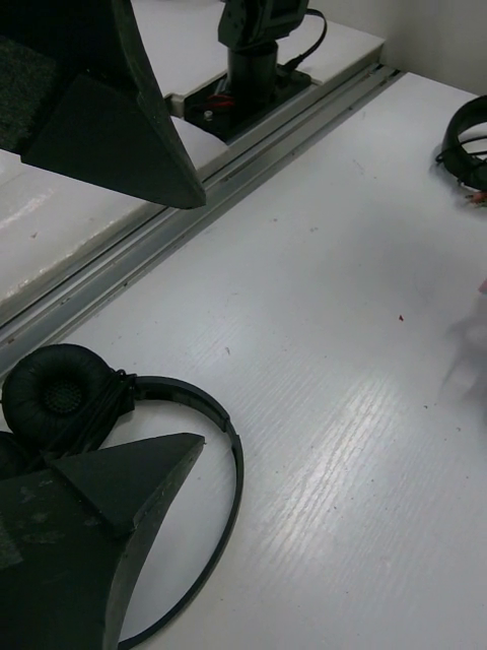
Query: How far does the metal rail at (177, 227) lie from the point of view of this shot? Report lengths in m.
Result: 0.395 m.
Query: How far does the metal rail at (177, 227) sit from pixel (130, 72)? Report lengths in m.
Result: 0.325 m.
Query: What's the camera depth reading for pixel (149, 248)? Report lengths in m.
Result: 0.379 m.
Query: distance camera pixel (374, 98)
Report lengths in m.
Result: 0.551 m.
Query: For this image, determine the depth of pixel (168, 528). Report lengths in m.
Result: 0.243 m.
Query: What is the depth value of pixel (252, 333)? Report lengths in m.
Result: 0.326 m.
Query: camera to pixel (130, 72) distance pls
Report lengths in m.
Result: 0.077 m.
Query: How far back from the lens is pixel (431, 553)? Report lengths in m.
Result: 0.240 m.
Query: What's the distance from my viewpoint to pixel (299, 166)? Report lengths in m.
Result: 0.455 m.
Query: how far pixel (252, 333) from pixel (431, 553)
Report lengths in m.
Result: 0.192 m.
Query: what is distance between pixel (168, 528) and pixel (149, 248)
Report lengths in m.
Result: 0.246 m.
